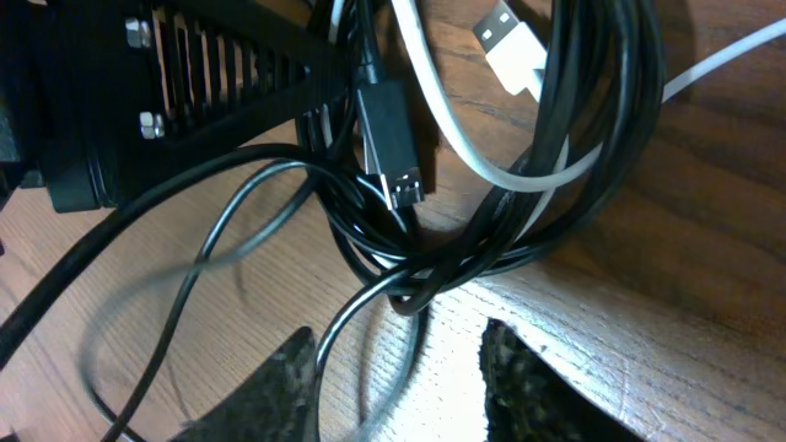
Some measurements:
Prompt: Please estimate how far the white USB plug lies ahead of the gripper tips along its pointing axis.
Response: 4.8cm.

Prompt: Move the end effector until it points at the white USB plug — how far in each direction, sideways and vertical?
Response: 3.4cm to the right, 6.9cm up.

